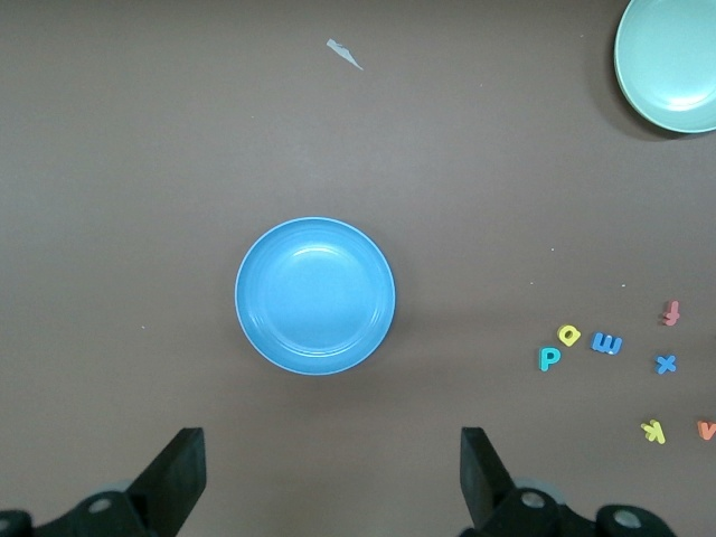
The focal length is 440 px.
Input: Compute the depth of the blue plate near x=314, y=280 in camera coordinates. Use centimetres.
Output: 55.1 cm
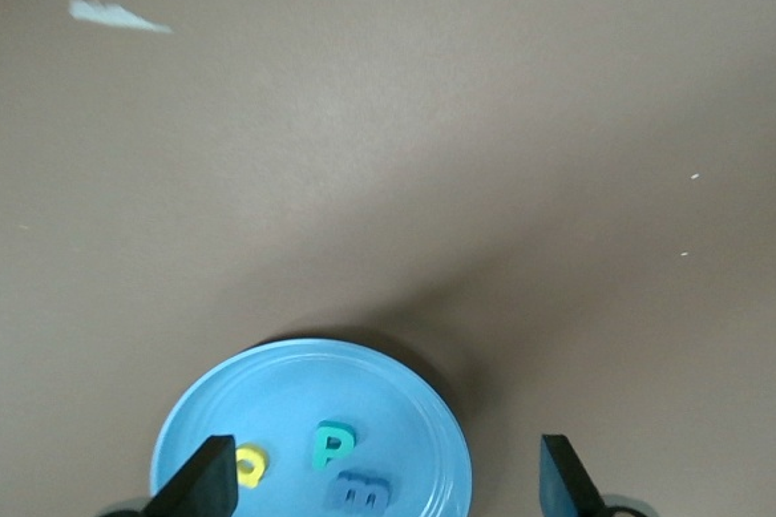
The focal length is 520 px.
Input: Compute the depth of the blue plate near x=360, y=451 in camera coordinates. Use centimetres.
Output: 33.7 cm
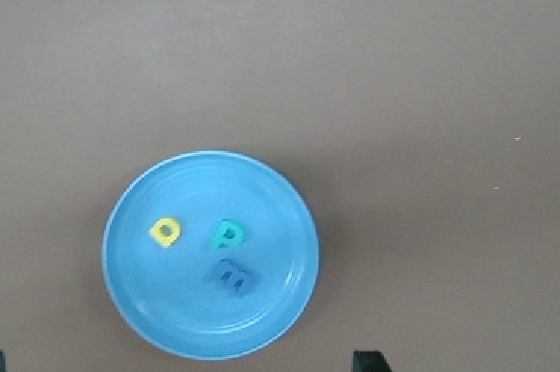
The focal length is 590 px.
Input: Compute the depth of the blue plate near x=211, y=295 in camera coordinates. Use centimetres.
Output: 55.9 cm
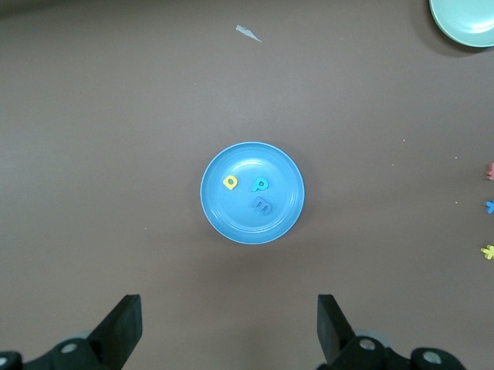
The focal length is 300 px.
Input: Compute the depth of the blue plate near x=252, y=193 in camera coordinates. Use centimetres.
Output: 58.7 cm
